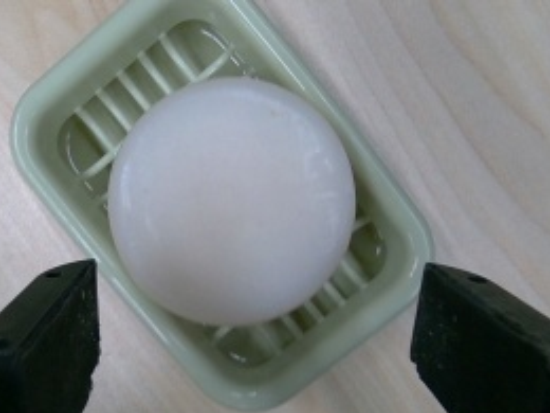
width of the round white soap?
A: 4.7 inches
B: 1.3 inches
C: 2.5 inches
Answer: C
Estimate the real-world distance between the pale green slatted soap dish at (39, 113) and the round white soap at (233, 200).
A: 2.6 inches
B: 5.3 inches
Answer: A
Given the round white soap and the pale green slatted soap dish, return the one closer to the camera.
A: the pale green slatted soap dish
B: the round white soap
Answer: B
